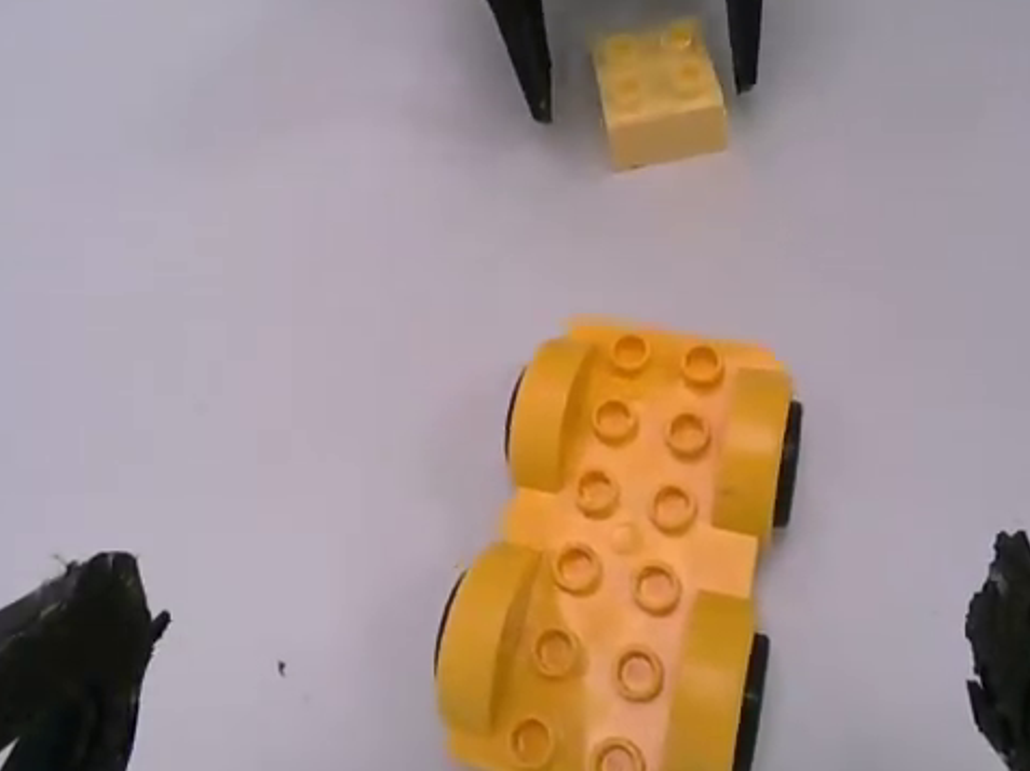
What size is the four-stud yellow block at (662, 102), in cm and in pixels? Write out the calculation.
True size ≈ 3.8 cm
Edges: (648, 31), (673, 158)
Size in the image = √((673 − 648)² + (158 − 31)²) = 129 px
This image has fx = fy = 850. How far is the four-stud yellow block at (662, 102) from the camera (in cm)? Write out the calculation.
Distance = focal length × true size ÷ size in the image = 850 × 3.8 ÷ 129 = 25.0 cm
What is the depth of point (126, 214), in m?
0.275
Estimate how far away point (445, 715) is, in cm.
15.8
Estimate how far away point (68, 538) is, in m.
0.218
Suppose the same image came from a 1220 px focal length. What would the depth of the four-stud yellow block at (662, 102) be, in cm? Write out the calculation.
Distance = focal length × true size ÷ size in the image = 1220 × 3.8 ÷ 129 = 35.9 cm
